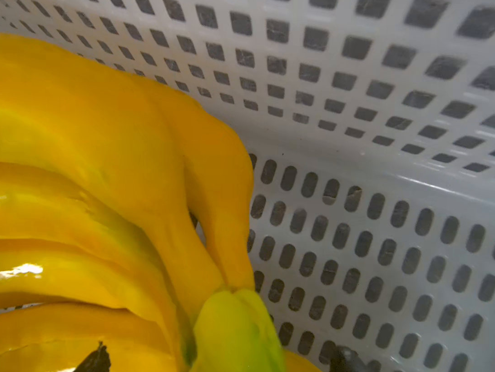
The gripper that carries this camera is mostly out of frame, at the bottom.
[request] Tell the distance of the fingers tips to the white basket at [446, 78].
[reply] approx. 9.9 cm
